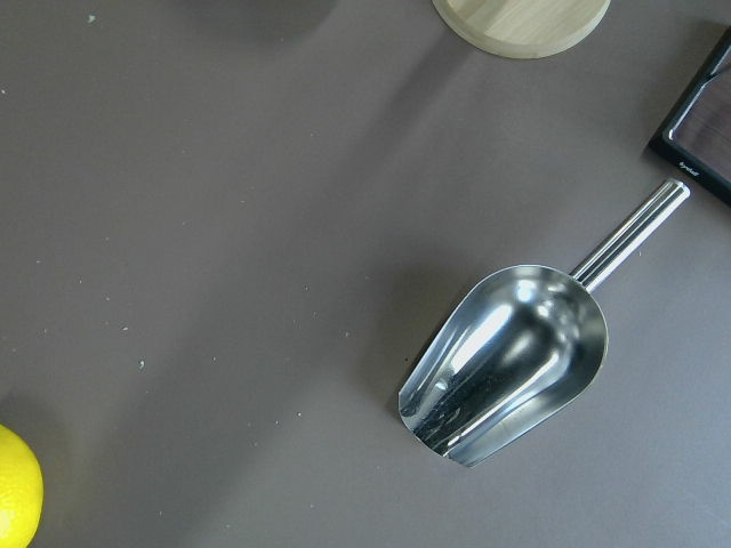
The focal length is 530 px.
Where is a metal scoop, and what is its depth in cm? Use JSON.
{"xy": [521, 347], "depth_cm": 35.8}
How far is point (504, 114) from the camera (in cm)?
39.9
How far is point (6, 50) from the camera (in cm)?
38.2
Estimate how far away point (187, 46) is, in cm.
39.1
